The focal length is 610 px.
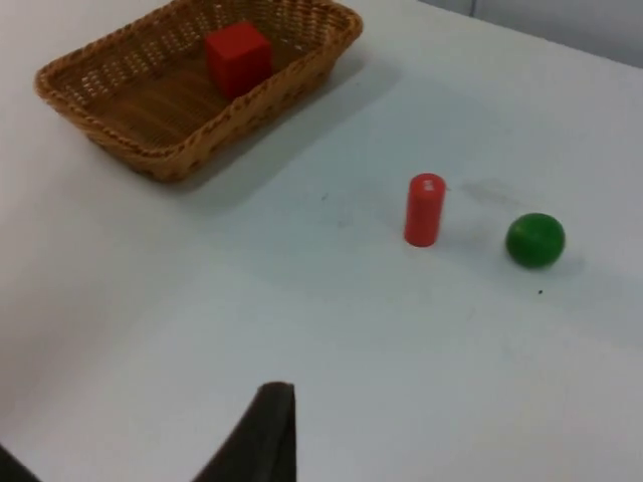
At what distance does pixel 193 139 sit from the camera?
528 millimetres

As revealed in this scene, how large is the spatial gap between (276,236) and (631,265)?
0.289 metres

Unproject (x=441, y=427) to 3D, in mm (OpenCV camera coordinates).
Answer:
(81, 113, 410)

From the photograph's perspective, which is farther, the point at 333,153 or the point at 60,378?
the point at 333,153

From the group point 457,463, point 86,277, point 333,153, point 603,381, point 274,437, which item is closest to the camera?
point 274,437

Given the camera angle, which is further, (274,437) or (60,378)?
(60,378)

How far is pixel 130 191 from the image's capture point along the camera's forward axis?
569 mm

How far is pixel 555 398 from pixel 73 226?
0.414 m

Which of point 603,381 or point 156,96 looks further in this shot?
point 156,96

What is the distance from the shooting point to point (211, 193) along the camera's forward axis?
1.851 feet

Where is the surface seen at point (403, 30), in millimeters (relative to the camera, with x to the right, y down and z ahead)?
(99, -271, 733)

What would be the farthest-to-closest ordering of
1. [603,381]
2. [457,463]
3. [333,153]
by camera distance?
[333,153], [603,381], [457,463]

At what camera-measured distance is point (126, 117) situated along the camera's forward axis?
0.616 m

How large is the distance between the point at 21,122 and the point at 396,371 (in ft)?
1.550

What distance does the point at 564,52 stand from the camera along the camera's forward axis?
2.272ft

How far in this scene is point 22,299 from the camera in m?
0.492

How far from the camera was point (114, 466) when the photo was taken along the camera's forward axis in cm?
40.1

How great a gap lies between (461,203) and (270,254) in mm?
177

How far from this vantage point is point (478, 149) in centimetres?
59.2

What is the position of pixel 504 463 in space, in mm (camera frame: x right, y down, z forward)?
(117, 131, 393)

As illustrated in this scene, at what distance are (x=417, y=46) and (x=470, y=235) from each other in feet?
0.966

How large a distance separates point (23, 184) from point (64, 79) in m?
0.108

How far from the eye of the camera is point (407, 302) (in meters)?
0.477
